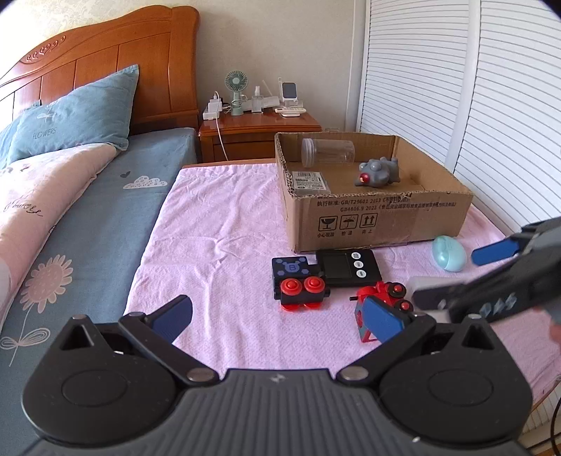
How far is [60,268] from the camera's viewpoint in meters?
0.373

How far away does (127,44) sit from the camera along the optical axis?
0.794 m

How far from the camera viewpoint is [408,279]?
269 millimetres

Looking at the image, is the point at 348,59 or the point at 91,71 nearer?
the point at 91,71

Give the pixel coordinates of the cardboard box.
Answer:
[379,221]

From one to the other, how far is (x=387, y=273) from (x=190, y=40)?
3.792ft

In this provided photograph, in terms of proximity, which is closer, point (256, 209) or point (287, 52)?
point (256, 209)

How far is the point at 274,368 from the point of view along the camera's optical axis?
0.649ft

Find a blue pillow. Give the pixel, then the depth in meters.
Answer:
(77, 112), 0.701 meters

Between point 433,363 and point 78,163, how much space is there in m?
0.840

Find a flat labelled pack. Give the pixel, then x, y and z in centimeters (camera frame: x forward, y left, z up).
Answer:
(309, 182), at (37.2, -4.6, 7.6)

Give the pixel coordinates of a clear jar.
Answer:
[328, 153]

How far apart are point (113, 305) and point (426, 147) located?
1.010 meters

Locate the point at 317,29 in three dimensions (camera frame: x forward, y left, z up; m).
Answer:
(1.008, -0.200, 1.039)

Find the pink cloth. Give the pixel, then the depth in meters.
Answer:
(217, 246), 0.314 meters

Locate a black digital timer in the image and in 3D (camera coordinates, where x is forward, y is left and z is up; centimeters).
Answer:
[345, 267], at (27.6, -7.4, -3.4)

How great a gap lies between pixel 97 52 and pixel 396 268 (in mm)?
1420

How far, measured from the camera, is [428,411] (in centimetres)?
4.1

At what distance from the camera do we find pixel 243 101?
1.073m

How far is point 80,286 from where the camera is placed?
0.349 metres

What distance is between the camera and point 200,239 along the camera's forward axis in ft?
1.062

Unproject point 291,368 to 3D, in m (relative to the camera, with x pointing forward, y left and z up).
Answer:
(0.197, -0.012, -0.111)

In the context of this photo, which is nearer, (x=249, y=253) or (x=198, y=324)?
(x=198, y=324)
